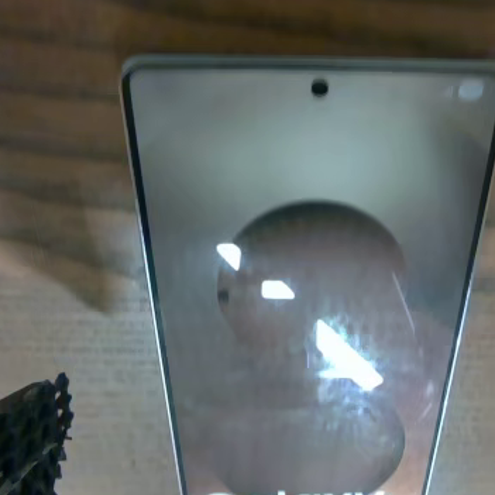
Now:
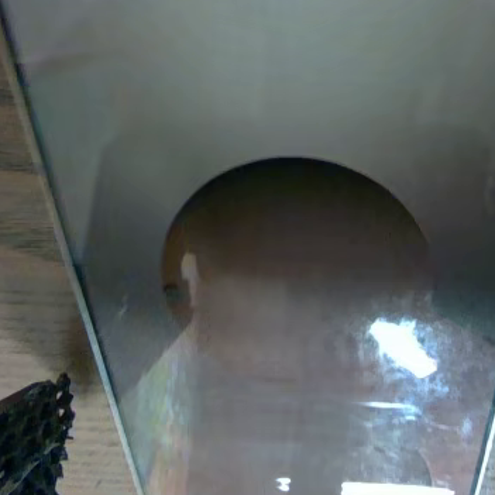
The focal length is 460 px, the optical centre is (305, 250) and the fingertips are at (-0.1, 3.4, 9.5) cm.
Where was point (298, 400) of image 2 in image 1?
[308, 374]
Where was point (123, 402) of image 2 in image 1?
[172, 384]
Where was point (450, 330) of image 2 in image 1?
[419, 317]
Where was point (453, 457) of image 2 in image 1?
[420, 414]
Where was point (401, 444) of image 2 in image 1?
[382, 405]
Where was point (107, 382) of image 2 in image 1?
[162, 368]
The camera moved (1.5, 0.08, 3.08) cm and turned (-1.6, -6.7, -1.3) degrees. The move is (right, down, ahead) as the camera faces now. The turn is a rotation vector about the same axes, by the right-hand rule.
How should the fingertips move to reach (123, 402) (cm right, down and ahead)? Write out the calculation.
Same point in image 1: (172, 384)
Lens distortion: small
Without the rotation = (172, 384) rotated by (1.6, 6.7, 1.3) degrees = (227, 364)
Disparity in x = 227 - 123 = 104 px
Pixels from centre = 227 - 305 = -78 px
Depth = (focal length · move right - pixels from centre · move ahead) / disparity = (460 · 1.5 - (-78) · 3.08) / 104 = (690 - (-240.24)) / 104 = 930.24 / 104 = 8.9 cm
Right of the camera = (x - centre x) · depth / focal length = (123 - 305) · 8.9 / 460 = -3.5 cm
Down from the camera = (y - centre y) · depth / focal length = (402 - 250) · 8.9 / 460 = 2.9 cm
From the fingertips = (right, down, depth) - fingertips = (-3.5, 2.9, 8.9) - (-0.1, 3.4, 9.5) = (-3.4, -0.5, -0.6) cm
Would the fingertips close on that exact spot? maybe
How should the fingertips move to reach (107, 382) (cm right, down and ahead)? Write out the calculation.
Same point in image 1: (162, 368)
Lens distortion: small
Without the rotation = (162, 368) rotated by (1.6, 6.7, 1.3) degrees = (218, 349)
Disparity in x = 218 - 107 = 111 px
Pixels from centre = 218 - 305 = -87 px
Depth = (focal length · move right - pixels from centre · move ahead) / disparity = (460 · 1.5 - (-87) · 3.08) / 111 = (690 - (-267.96)) / 111 = 957.96 / 111 = 8.6 cm
Right of the camera = (x - centre x) · depth / focal length = (107 - 305) · 8.6 / 460 = -3.7 cm
Down from the camera = (y - centre y) · depth / focal length = (382 - 250) · 8.6 / 460 = 2.5 cm
From the fingertips = (right, down, depth) - fingertips = (-3.7, 2.5, 8.6) - (-0.1, 3.4, 9.5) = (-3.6, -0.9, -0.9) cm
Would the fingertips close on that exact spot? maybe
